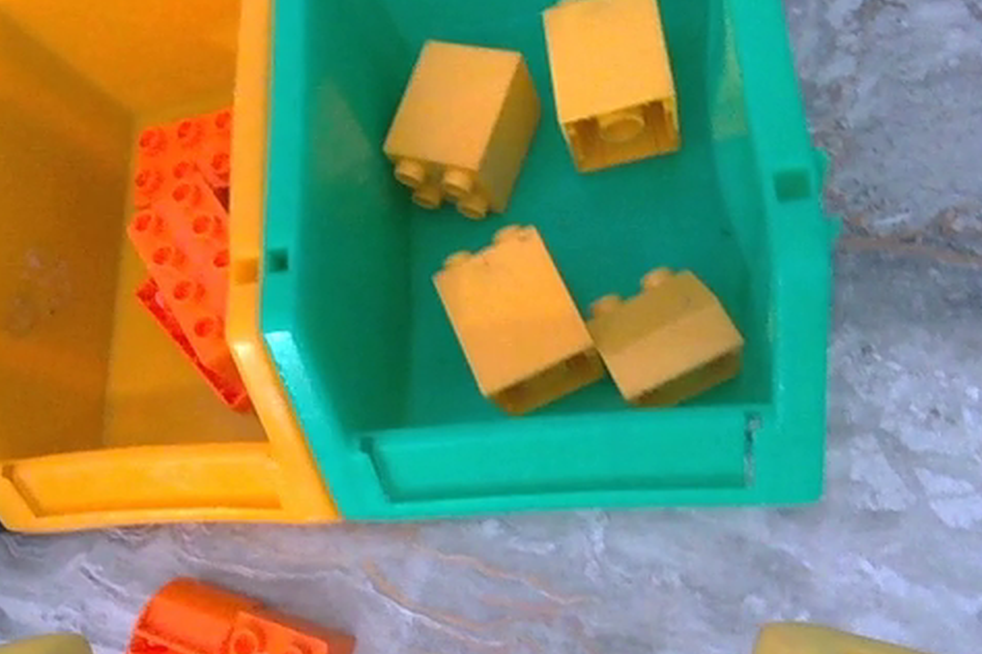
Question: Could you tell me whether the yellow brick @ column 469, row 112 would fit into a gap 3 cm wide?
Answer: no

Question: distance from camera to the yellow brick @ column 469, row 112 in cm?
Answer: 23.5 cm

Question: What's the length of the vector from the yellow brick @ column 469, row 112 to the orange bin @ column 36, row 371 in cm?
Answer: 16.4 cm

